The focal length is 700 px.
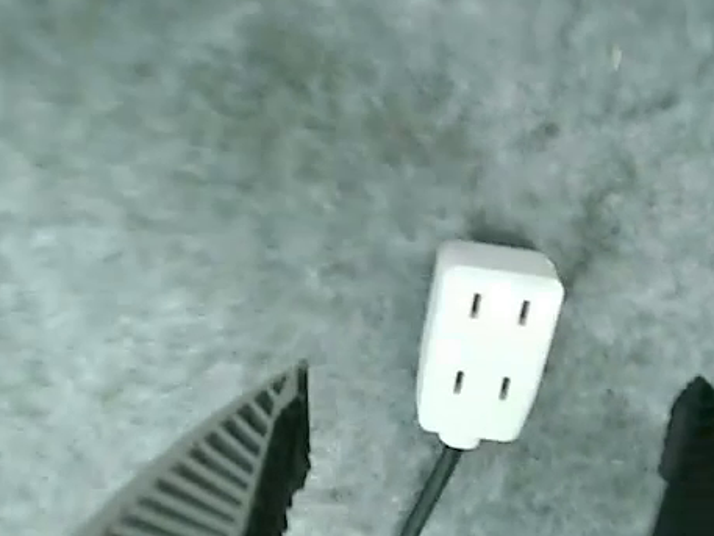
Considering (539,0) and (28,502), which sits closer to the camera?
(539,0)

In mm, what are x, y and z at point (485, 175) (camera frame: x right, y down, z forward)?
(33, -24, 178)

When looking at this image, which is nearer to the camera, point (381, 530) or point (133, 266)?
point (133, 266)

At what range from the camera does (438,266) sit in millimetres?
177

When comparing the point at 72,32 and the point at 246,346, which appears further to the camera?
the point at 246,346

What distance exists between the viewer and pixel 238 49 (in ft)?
0.57

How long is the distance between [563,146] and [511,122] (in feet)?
0.05

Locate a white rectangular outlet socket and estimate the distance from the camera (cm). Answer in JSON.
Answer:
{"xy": [491, 343], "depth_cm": 17.2}

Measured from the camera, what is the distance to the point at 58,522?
0.748ft

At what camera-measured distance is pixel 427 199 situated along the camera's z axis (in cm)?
18.2

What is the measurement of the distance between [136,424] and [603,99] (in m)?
0.16

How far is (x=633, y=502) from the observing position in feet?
0.68

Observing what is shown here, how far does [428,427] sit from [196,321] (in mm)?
71

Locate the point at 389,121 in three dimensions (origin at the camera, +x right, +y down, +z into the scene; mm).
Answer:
(8, -37, 176)

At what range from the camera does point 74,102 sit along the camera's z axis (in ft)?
0.59

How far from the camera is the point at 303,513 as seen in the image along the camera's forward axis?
21.8cm

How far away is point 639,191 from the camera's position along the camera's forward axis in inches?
6.93

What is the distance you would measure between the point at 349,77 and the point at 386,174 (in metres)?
0.03
